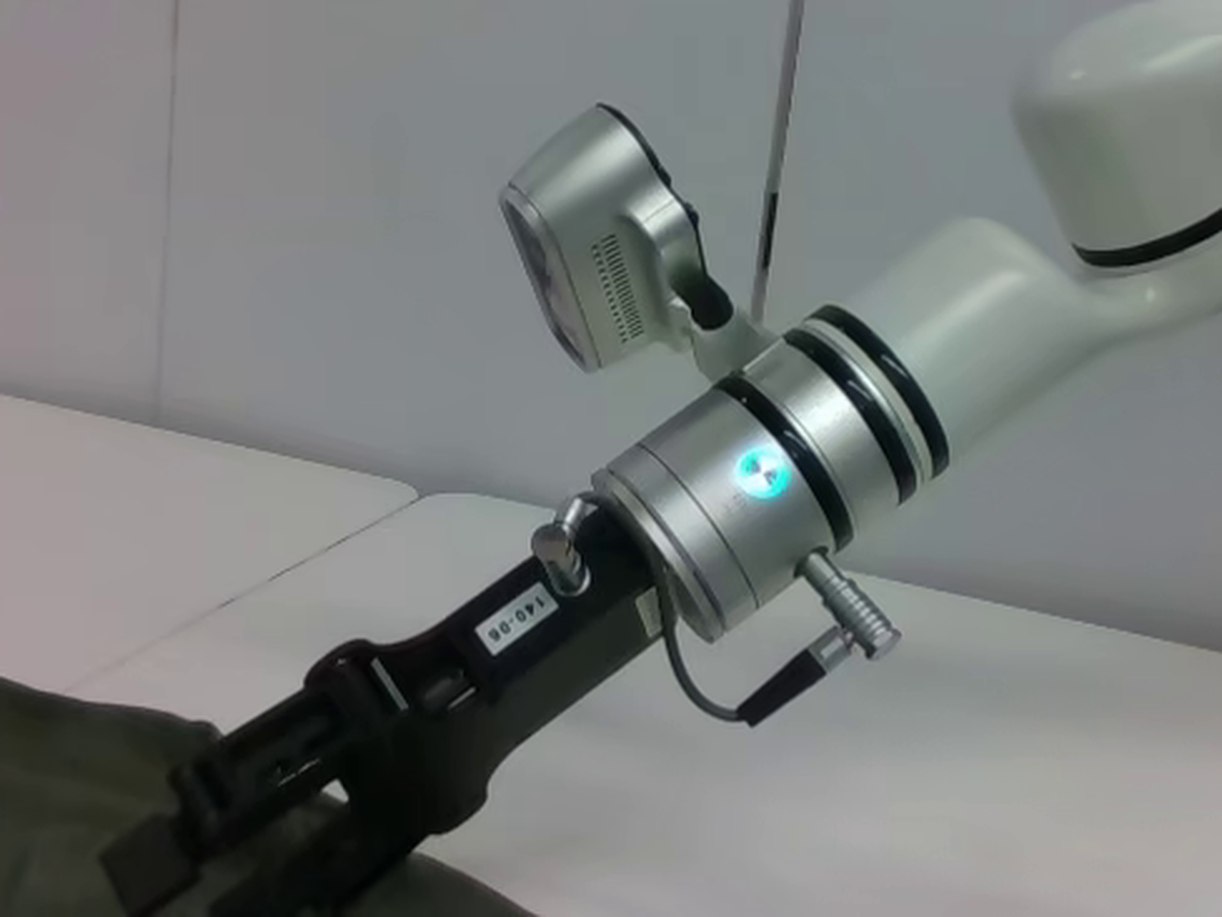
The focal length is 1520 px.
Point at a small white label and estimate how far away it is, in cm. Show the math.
Position in the image: (502, 625)
Endpoints: (484, 643), (548, 594)
Size in pixels = sqrt((548 - 484)^2 + (643 - 594)^2) = 81 px
Real size ≈ 2.3 cm
Depth = focal length * real size / size in pixels = 1520 * 2.3 / 81 = 43.2 cm
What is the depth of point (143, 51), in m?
0.92
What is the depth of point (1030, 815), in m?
0.57
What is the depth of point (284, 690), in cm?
61.2
